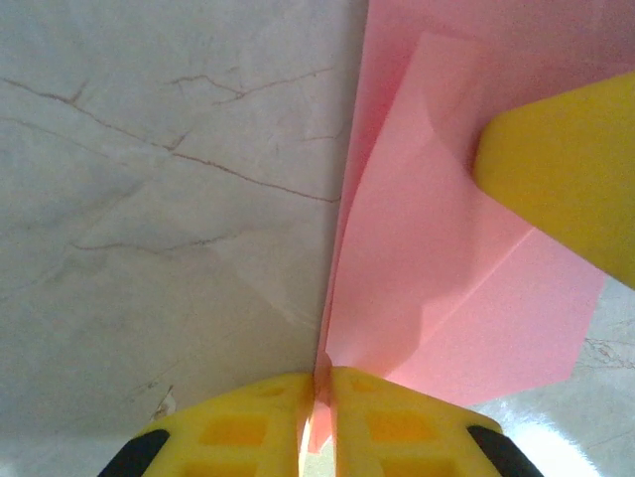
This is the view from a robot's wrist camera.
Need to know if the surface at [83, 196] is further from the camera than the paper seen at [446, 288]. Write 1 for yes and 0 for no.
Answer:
0
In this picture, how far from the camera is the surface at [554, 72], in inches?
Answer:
Somewhere near 3.4 in.
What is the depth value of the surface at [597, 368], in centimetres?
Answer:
The surface at [597, 368] sits about 14.0 cm away.
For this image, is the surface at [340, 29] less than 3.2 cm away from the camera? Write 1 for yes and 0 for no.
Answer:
0
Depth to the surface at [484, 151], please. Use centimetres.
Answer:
Close to 8.1 cm.
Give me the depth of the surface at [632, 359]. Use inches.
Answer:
5.8 in from the camera.
